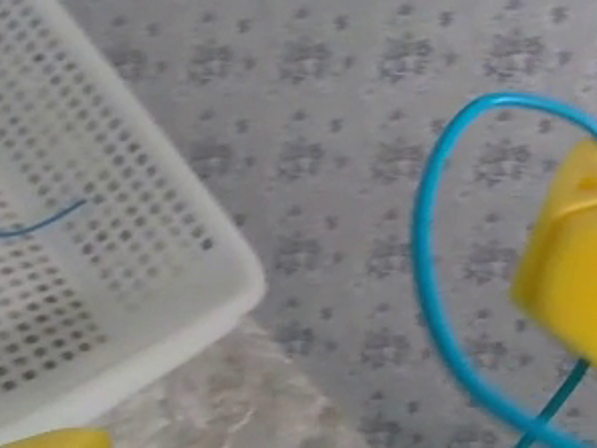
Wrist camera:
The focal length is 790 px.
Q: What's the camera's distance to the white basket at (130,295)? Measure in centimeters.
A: The estimated depth of the white basket at (130,295) from the camera is 54 cm.
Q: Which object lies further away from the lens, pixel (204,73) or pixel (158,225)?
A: As for pixel (204,73) and pixel (158,225), the farther away is pixel (204,73).
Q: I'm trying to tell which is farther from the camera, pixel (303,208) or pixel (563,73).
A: Between pixel (563,73) and pixel (303,208), the one that lies farther from the camera is pixel (303,208).
